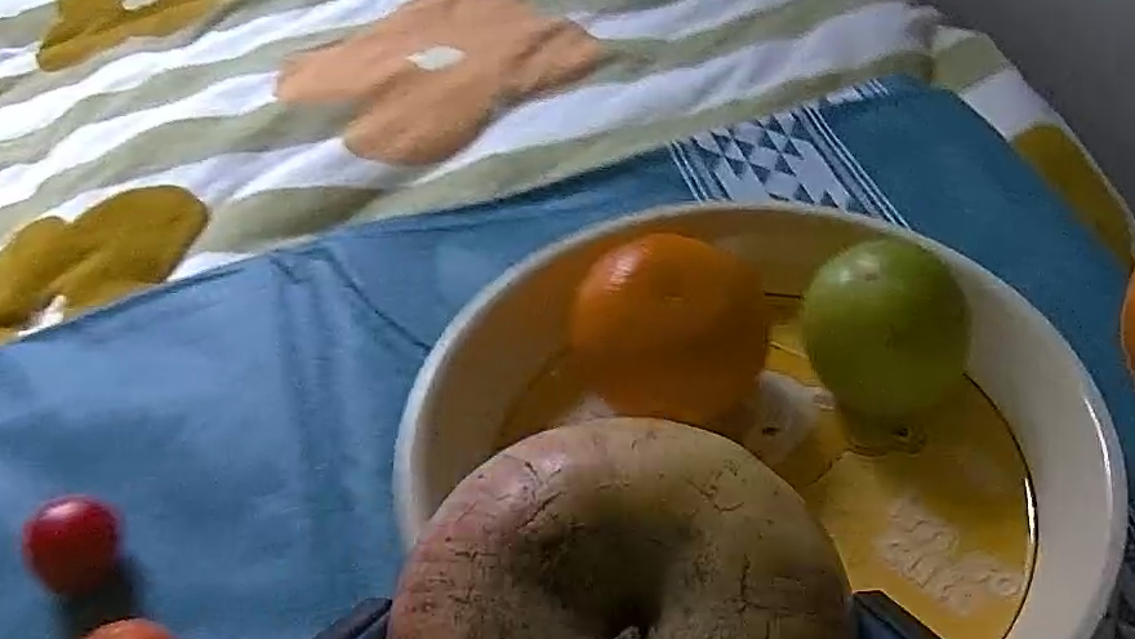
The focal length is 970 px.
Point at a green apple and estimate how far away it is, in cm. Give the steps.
Location: (881, 313)
Opposite edges: (847, 248), (928, 410)
Apparent span = sqrt((928 - 847)^2 + (410 - 248)^2) = 181 px
Real span: about 5.4 cm
Distance from the camera = focal length * real span / apparent span = 970 * 5.4 / 181 = 28.9 cm
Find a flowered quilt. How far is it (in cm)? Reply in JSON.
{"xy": [93, 138], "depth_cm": 79.2}
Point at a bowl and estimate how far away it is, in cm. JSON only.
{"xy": [501, 342], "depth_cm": 29.5}
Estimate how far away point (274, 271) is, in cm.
36.2
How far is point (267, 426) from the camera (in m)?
0.309
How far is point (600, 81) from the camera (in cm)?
80.7
